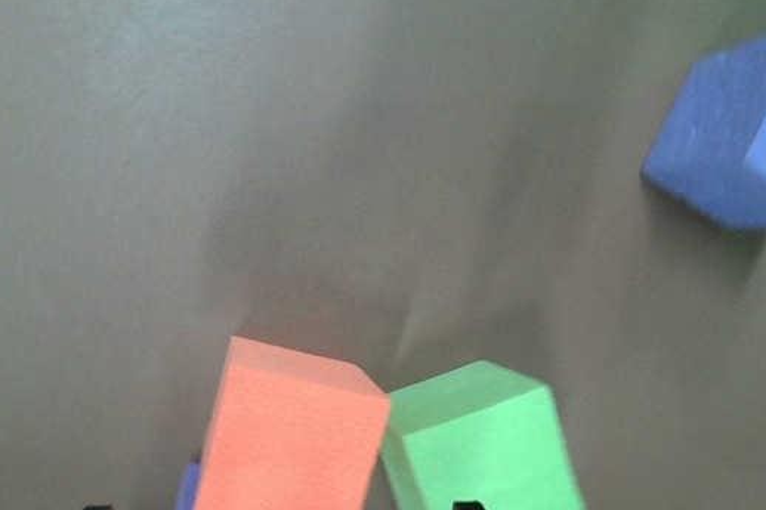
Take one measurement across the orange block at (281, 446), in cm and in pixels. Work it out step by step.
Actual size ≈ 5.9 cm
Endpoints: (209, 430), (372, 468)
Size in the image = √((372 − 209)² + (468 − 430)²) = 167 px
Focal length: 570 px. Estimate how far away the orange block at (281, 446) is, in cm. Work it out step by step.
Depth = focal length × actual size / size in the image = 570 × 5.9 / 167 = 20.1 cm
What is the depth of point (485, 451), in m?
0.212
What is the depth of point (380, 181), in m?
0.256
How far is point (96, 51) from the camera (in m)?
0.231
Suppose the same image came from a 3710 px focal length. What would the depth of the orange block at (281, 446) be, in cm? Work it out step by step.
Depth = focal length × actual size / size in the image = 3710 × 5.9 / 167 = 131.1 cm
